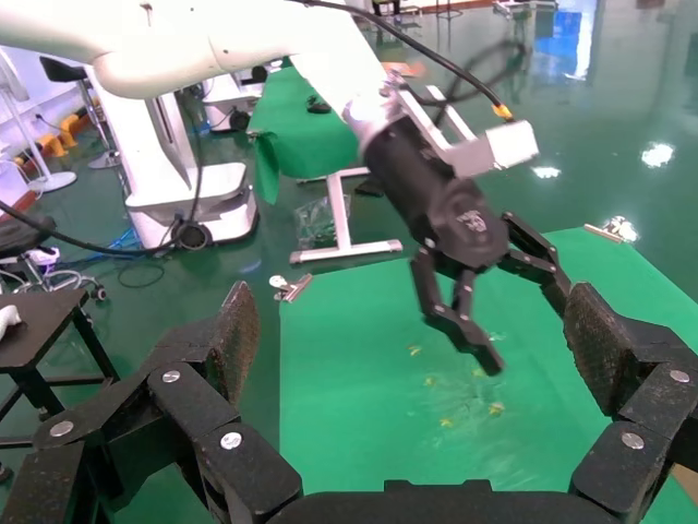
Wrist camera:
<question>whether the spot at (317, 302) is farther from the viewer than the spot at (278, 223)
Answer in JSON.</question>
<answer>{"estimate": false}</answer>
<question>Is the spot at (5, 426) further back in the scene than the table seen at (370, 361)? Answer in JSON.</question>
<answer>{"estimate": true}</answer>
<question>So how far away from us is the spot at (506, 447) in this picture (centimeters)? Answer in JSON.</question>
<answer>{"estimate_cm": 50.7}</answer>
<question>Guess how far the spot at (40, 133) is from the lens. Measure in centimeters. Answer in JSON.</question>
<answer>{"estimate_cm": 376.9}</answer>
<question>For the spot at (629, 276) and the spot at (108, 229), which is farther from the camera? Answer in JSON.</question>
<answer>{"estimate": "spot at (108, 229)"}</answer>
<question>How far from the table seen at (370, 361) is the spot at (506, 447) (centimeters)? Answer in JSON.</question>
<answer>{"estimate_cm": 20.7}</answer>
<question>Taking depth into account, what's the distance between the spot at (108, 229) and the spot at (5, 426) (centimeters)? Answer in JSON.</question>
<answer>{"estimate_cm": 144.7}</answer>
